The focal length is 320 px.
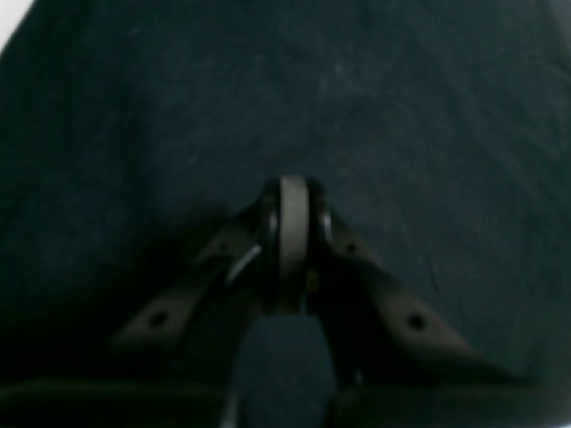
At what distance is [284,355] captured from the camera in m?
0.16

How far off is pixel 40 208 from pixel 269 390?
0.409 ft

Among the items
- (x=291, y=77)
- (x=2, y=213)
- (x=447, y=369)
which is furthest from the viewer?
(x=291, y=77)

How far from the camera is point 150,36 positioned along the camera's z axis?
0.388 ft

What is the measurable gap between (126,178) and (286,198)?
0.214 ft

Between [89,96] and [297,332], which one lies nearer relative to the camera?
[89,96]

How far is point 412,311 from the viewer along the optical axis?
0.215ft

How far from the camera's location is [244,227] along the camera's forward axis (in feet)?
0.31

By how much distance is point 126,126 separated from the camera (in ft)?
0.39

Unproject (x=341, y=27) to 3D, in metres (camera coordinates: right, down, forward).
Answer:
(0.027, -0.090, 0.156)

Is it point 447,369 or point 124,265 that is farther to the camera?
point 124,265

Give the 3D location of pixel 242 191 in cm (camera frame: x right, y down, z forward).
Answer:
(-1.9, -1.0, 14.5)

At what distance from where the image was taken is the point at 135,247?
4.98 inches

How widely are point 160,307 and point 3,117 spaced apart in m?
0.09

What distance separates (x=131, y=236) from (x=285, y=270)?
6.6 centimetres

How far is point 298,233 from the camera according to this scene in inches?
3.81

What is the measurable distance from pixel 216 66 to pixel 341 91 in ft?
0.21

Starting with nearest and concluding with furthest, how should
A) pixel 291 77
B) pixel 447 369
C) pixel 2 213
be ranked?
pixel 447 369, pixel 2 213, pixel 291 77

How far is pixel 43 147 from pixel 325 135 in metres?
0.12

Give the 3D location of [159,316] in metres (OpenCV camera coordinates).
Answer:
(-0.025, 0.021, 0.065)

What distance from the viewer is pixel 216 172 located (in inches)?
5.47

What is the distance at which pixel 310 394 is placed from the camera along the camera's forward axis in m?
0.17

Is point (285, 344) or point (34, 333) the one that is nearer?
point (34, 333)
